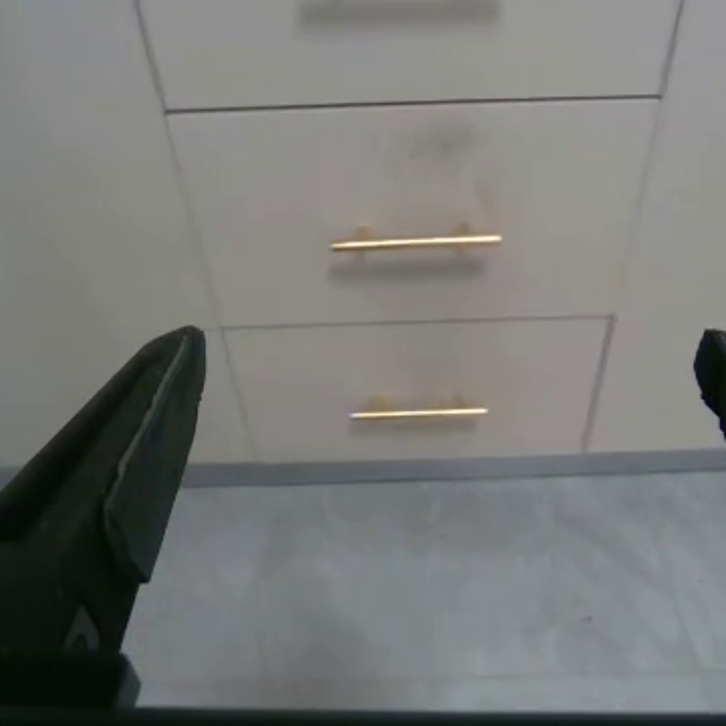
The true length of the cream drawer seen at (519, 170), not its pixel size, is 41.2 cm.
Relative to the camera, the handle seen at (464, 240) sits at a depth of 63.5 cm.
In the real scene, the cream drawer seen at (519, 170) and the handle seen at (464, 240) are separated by 8.3 cm, point to point.
